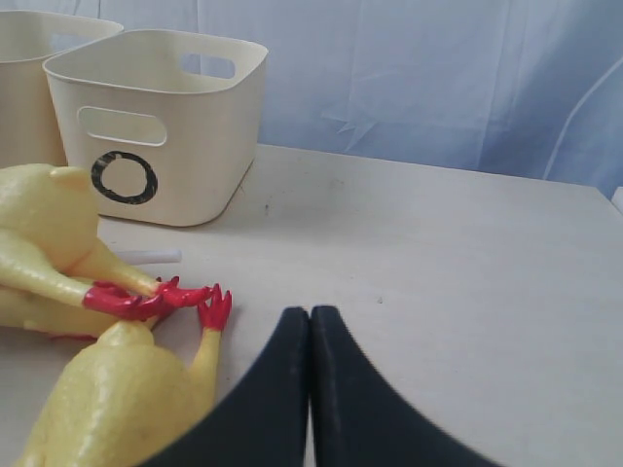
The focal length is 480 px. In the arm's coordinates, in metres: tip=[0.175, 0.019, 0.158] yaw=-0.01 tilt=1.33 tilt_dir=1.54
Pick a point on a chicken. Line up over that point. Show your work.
Chicken: at (127, 398)
Where the gripper would land: below the image
Error right in the image ≈ -0.074 m
Error up in the image ≈ 0.059 m
Image right, in the arm's axes = (cos(yaw), sin(yaw)) = (cos(-0.01), sin(-0.01)) = (1.000, -0.010)
Image up, in the arm's axes = (-sin(yaw), cos(yaw)) = (0.010, 1.000)
Move = error right × image right + error up × image up = -0.074 × (1.000, -0.010) + 0.059 × (0.010, 1.000) = (-0.073, 0.060) m
Target = tip + move = (0.175, 0.019) + (-0.073, 0.060) = (0.102, 0.079) m
Distance to move = √((-0.073)² + 0.060²) = 0.094 m
Lined up already (within 0.02 m)? 0.094 ≥ 0.02, so no
